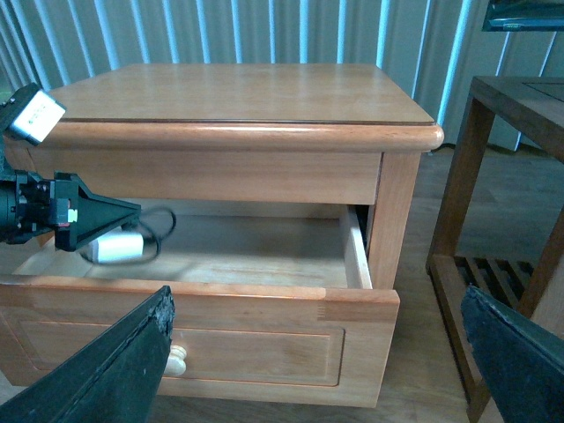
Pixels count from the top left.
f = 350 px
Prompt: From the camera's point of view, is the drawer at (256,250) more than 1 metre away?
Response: Nope.

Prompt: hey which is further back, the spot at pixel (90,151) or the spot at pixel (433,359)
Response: The spot at pixel (433,359).

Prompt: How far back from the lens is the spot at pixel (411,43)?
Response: 1.386 metres.

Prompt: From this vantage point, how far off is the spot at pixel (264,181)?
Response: 0.376 metres.

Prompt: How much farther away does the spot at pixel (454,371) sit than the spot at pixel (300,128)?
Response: 0.313 metres.

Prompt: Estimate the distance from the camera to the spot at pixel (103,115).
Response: 0.357 metres.

